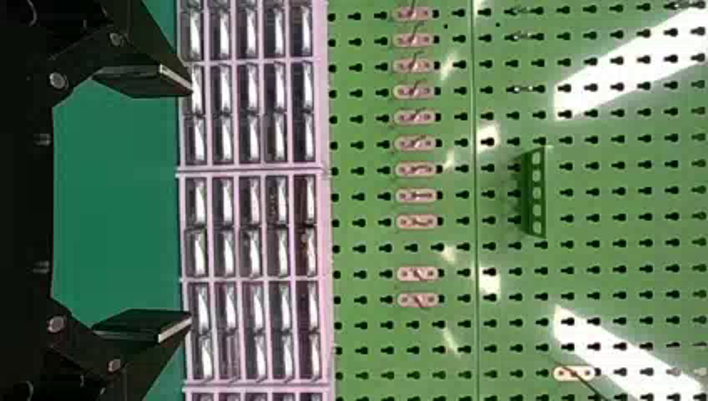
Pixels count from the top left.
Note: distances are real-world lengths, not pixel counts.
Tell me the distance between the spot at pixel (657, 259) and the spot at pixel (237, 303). approximately 76.5 centimetres
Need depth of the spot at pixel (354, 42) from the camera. approximately 70.0 centimetres
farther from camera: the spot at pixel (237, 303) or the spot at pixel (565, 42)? the spot at pixel (565, 42)
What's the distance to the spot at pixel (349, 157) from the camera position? approximately 69.3 centimetres
